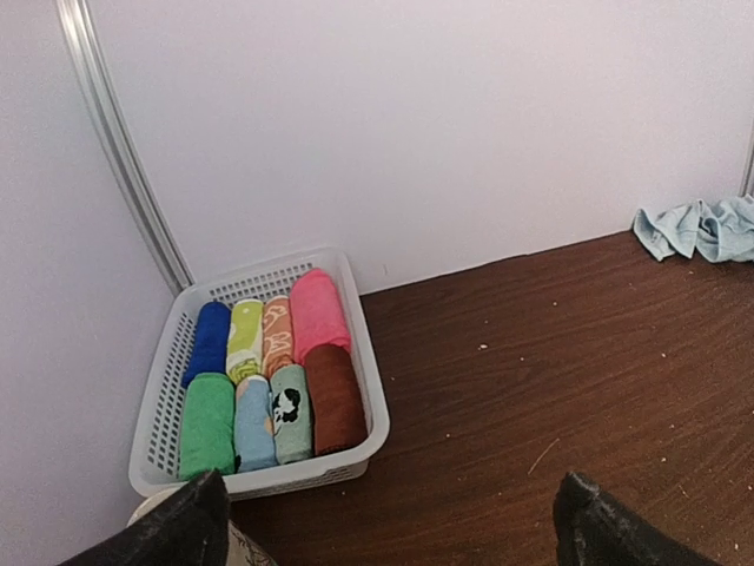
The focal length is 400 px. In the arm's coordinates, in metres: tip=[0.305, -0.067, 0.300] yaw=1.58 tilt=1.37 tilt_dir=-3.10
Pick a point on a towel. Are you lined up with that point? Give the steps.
Towel: at (205, 448)
Going straight down, the gripper lands: below the image
Offset right in the image ≈ -0.226 m
Offset up in the image ≈ 0.152 m
Image right, in the arm's axes = (cos(yaw), sin(yaw)) = (cos(1.58), sin(1.58)) = (-0.009, 1.000)
Image up, in the arm's axes = (-sin(yaw), cos(yaw)) = (-1.000, -0.009)
Move = offset right · image right + offset up · image up = -0.226 · (-0.009, 1.000) + 0.152 · (-1.000, -0.009) = (-0.150, -0.227) m
New position = tip + move = (0.305, -0.067) + (-0.150, -0.227) = (0.155, -0.294) m
Distance to move = √((-0.150)² + (-0.227)²) = 0.272 m
Lined up (within 0.02 m)? 0.272 ≥ 0.02, so no
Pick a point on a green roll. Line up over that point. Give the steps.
Green roll: at (291, 407)
Going straight down, the gripper lands: below the image
Offset right in the image ≈ -0.141 m
Offset up in the image ≈ 0.211 m
Image right, in the arm's axes = (cos(yaw), sin(yaw)) = (cos(1.58), sin(1.58)) = (-0.009, 1.000)
Image up, in the arm's axes = (-sin(yaw), cos(yaw)) = (-1.000, -0.009)
Move = offset right · image right + offset up · image up = -0.141 · (-0.009, 1.000) + 0.211 · (-1.000, -0.009) = (-0.210, -0.143) m
New position = tip + move = (0.305, -0.067) + (-0.210, -0.143) = (0.095, -0.210) m
Distance to move = √((-0.210)² + (-0.143)²) = 0.254 m
Already lined up (within 0.02 m)? 0.254 ≥ 0.02, so no
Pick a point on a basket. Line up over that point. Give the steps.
Basket: at (153, 468)
Going straight down, the gripper lands: below the image
Offset right in the image ≈ -0.274 m
Offset up in the image ≈ 0.117 m
Image right, in the arm's axes = (cos(yaw), sin(yaw)) = (cos(1.58), sin(1.58)) = (-0.009, 1.000)
Image up, in the arm's axes = (-sin(yaw), cos(yaw)) = (-1.000, -0.009)
Move = offset right · image right + offset up · image up = -0.274 · (-0.009, 1.000) + 0.117 · (-1.000, -0.009) = (-0.115, -0.275) m
New position = tip + move = (0.305, -0.067) + (-0.115, -0.275) = (0.190, -0.342) m
Distance to move = √((-0.115)² + (-0.275)²) = 0.298 m
Already lined up (within 0.02 m)? 0.298 ≥ 0.02, so no
